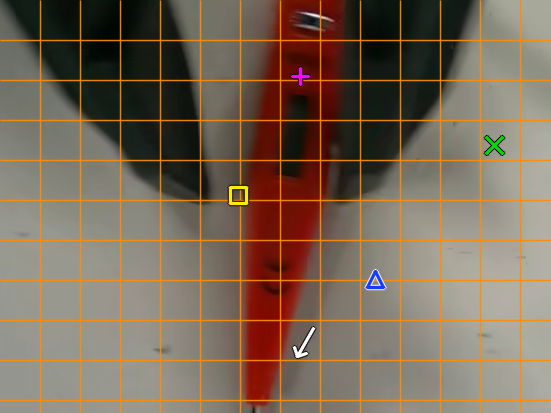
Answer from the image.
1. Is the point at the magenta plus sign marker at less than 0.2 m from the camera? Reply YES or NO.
YES.
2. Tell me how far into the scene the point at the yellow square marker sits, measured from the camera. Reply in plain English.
That's 0.097 m.
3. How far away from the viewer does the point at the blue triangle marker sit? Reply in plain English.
Looks like 0.098 m.
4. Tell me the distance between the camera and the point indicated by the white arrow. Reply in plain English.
The depth is 0.094 m.
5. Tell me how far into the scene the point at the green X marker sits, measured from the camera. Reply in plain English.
0.105 m, roughly.
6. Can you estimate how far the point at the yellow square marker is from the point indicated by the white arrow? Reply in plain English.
About 0.036 m apart.
